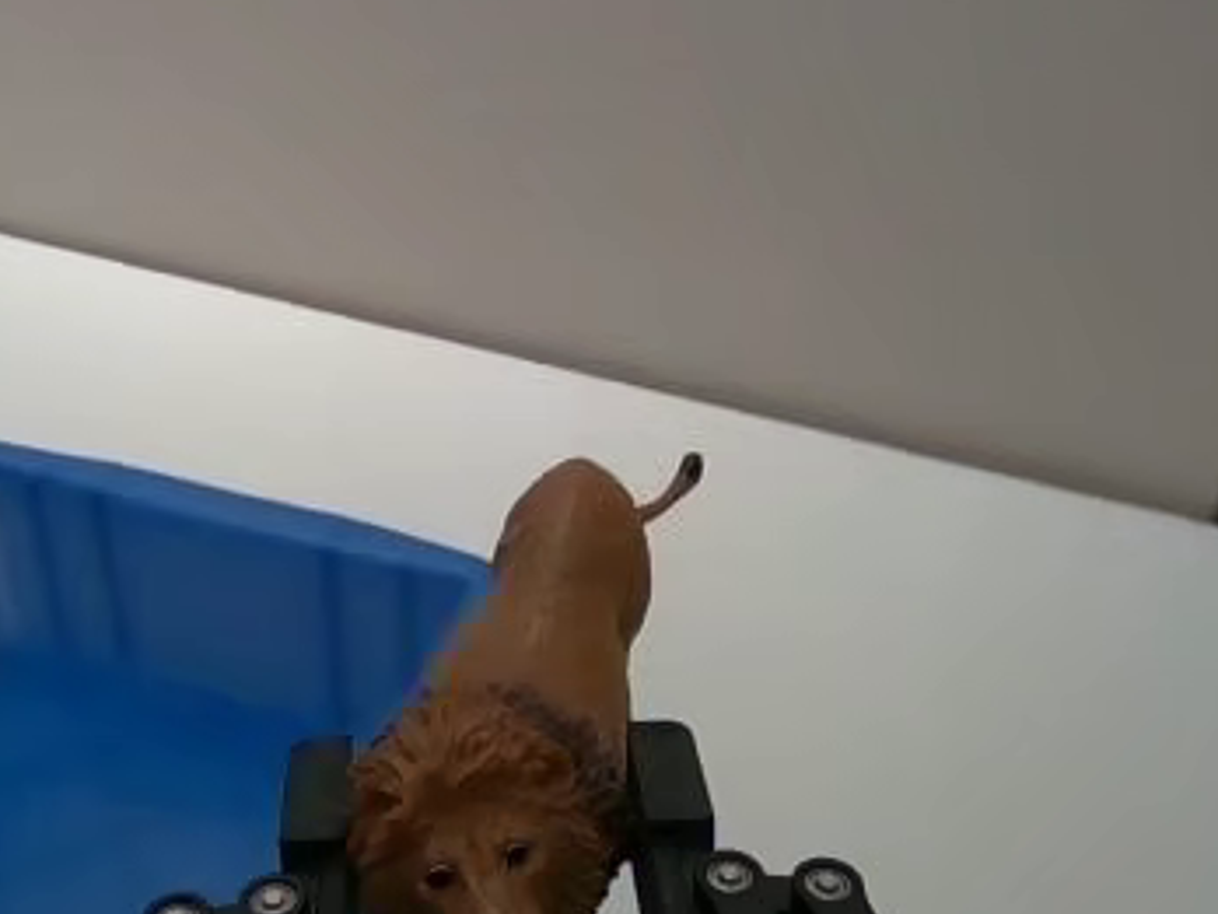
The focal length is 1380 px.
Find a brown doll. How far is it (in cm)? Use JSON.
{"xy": [547, 639], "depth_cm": 16.5}
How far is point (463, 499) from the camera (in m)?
0.512
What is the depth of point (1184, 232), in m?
0.461
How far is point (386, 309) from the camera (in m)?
0.623
